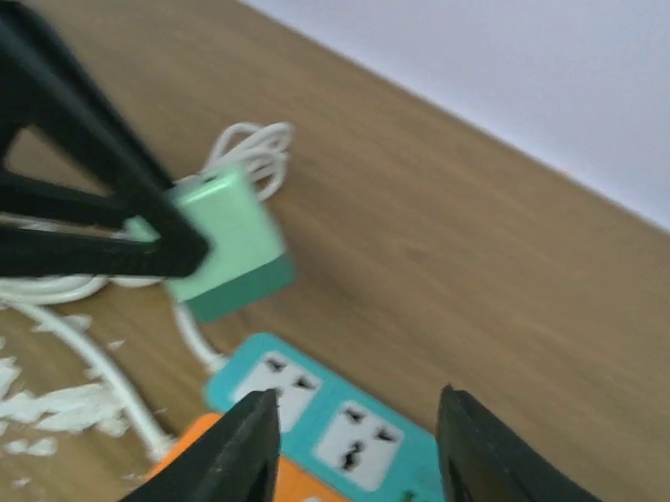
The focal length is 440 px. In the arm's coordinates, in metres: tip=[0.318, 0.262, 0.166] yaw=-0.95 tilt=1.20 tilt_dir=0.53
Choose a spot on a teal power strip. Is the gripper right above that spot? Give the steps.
Teal power strip: pixel (341, 435)
Where the gripper would land: below the picture
Gap right in the picture ~ 0.017 m
Gap up in the picture ~ 0.041 m
Picture right, in the arm's axes = (cos(yaw), sin(yaw)) = (cos(-0.95), sin(-0.95)) = (0.582, -0.813)
Picture up, in the arm's axes = (-sin(yaw), cos(yaw)) = (0.813, 0.582)
Move = gap right * picture right + gap up * picture up = 0.017 * (0.582, -0.813) + 0.041 * (0.813, 0.582) = (0.043, 0.010) m
Target = tip + move = (0.318, 0.262) + (0.043, 0.010) = (0.361, 0.272) m
Distance to move = sqrt(0.043**2 + 0.010**2) = 0.044 m
Lined up (within 0.02 m)? 0.044 >= 0.02, so no
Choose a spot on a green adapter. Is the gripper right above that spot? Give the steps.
Green adapter: pixel (248, 264)
Where the gripper would land: below the picture
Gap right in the picture ~ -0.033 m
Gap up in the picture ~ 0.062 m
Picture right, in the arm's axes = (cos(yaw), sin(yaw)) = (cos(-0.95), sin(-0.95)) = (0.582, -0.813)
Picture up, in the arm's axes = (-sin(yaw), cos(yaw)) = (0.813, 0.582)
Move = gap right * picture right + gap up * picture up = -0.033 * (0.582, -0.813) + 0.062 * (0.813, 0.582) = (0.031, 0.063) m
Target = tip + move = (0.318, 0.262) + (0.031, 0.063) = (0.349, 0.325) m
Distance to move = sqrt(0.031**2 + 0.063**2) = 0.070 m
Lined up (within 0.02 m)? 0.070 >= 0.02, so no
